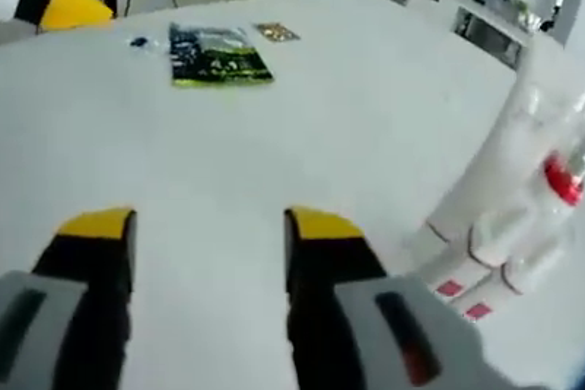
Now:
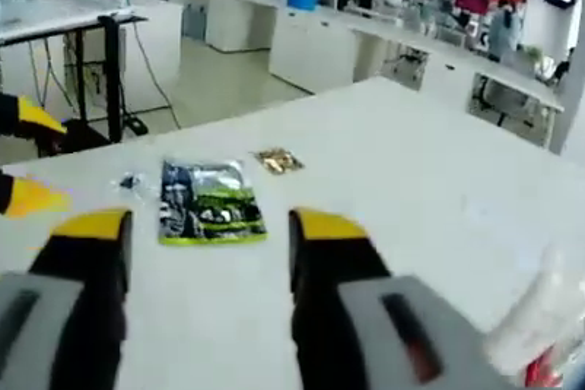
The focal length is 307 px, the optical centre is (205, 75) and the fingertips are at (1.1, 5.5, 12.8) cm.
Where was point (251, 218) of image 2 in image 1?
[255, 67]
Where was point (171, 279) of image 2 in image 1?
[186, 113]
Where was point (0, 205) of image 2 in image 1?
[36, 10]
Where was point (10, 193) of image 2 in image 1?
out of view
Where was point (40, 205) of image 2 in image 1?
[80, 20]
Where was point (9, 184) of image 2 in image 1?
out of view
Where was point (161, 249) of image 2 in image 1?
[173, 89]
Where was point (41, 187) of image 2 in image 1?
out of view
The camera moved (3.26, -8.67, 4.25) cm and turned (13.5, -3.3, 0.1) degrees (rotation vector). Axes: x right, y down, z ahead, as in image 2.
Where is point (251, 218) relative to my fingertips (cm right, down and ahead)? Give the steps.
Same point in image 1: (255, 67)
Lens distortion: too large to triangulate
Estimated depth ≈ 32.7 cm
Right of the camera ≈ 5.3 cm
Down from the camera ≈ 16.7 cm
Offset = (right, down, depth) - fingertips = (5.3, 16.7, 32.7) - (1.1, 5.5, 12.8) = (4.2, 11.2, 19.9) cm
Would closing now pinch that exact spot? no
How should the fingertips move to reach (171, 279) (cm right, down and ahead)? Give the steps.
Same point in image 1: (186, 113)
Lens distortion: too large to triangulate
Estimated depth ≈ 24.1 cm
Right of the camera ≈ -3.3 cm
Down from the camera ≈ 19.3 cm
Offset = (right, down, depth) - fingertips = (-3.3, 19.3, 24.1) - (1.1, 5.5, 12.8) = (-4.4, 13.8, 11.3) cm
Would closing now pinch that exact spot? no
